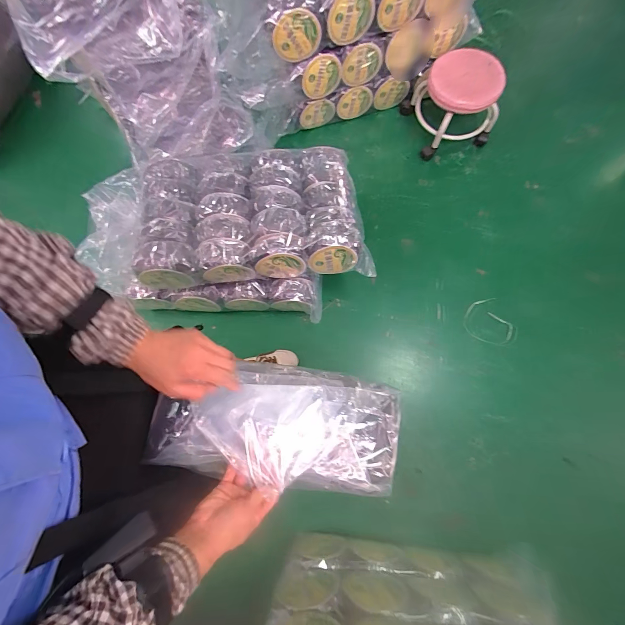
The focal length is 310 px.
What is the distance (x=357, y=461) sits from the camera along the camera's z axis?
0.460 meters

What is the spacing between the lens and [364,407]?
48.8 centimetres

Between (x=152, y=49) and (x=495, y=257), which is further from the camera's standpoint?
(x=495, y=257)

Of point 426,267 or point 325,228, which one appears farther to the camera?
point 426,267

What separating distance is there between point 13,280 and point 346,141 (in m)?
1.330

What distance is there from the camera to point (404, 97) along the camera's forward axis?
131.6 cm

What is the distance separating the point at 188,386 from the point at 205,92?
112.1cm

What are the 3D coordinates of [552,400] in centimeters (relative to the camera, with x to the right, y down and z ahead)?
(87.3, 32.2, 112.8)

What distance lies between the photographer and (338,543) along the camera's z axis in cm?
91.9

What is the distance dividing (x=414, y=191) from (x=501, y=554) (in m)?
1.269

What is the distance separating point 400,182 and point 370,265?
53.1 cm

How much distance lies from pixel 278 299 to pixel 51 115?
153.7 cm

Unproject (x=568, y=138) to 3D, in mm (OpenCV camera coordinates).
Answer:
(1089, -743, 1320)

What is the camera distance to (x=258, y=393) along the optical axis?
0.486 metres

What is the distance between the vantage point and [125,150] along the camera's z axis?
5.322 ft

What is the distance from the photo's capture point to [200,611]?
0.997 m

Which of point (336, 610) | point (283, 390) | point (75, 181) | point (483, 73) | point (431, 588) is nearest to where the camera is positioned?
point (283, 390)

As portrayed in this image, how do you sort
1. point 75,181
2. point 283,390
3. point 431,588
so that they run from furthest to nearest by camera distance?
point 75,181
point 431,588
point 283,390

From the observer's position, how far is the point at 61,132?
155.2 centimetres

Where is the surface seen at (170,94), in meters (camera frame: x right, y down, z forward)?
(-0.488, -0.746, 1.062)

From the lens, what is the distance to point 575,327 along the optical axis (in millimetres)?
1150

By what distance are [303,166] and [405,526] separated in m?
1.218

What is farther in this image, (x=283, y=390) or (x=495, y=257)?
(x=495, y=257)
